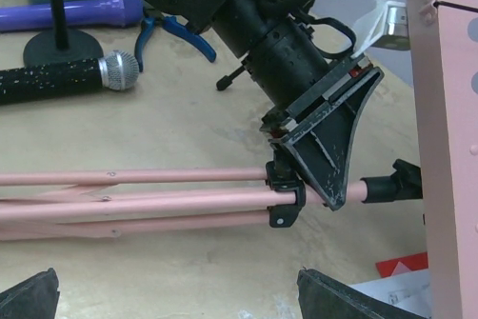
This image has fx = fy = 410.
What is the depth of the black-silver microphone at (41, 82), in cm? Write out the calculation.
Physical span ≈ 4.0 cm
Opposite edges: (39, 66), (43, 98)
Span in pixels = √((43 - 39)² + (98 - 66)²) = 32 px
Distance from the camera = focal length · physical span / span in pixels = 410 · 4.0 / 32 = 51.2 cm
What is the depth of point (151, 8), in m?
0.672
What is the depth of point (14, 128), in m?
0.498
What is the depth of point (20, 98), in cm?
50.9
